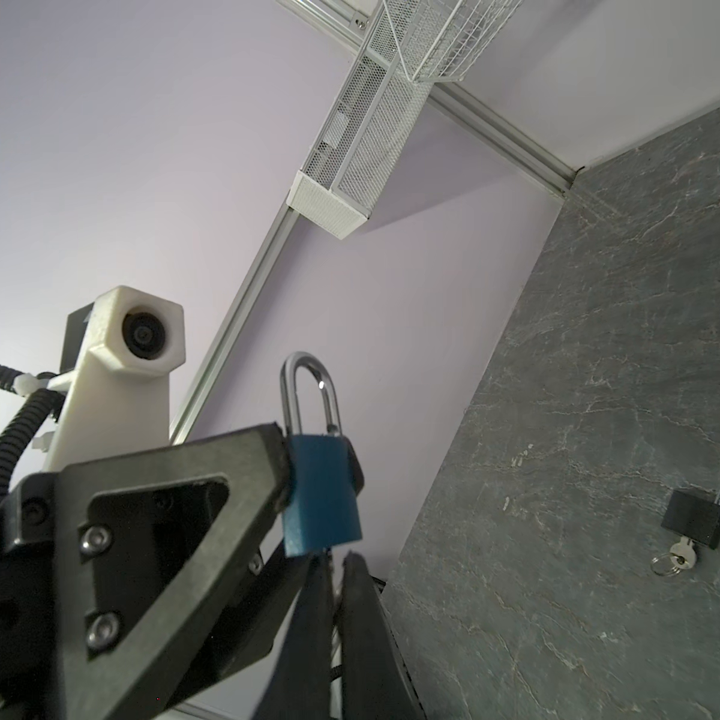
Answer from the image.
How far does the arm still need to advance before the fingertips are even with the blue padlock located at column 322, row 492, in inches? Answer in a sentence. To be level with the blue padlock located at column 322, row 492, the gripper must still advance 0.4 inches.
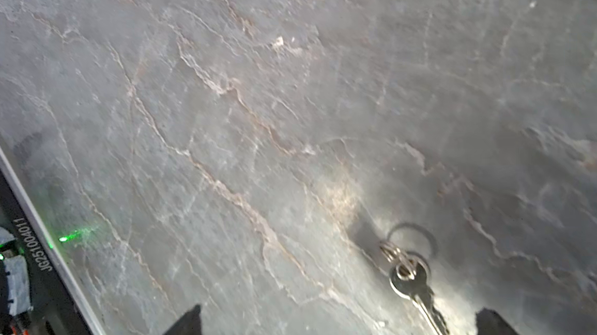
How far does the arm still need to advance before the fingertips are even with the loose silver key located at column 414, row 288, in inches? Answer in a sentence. To be level with the loose silver key located at column 414, row 288, the gripper must still advance 1.0 inches.
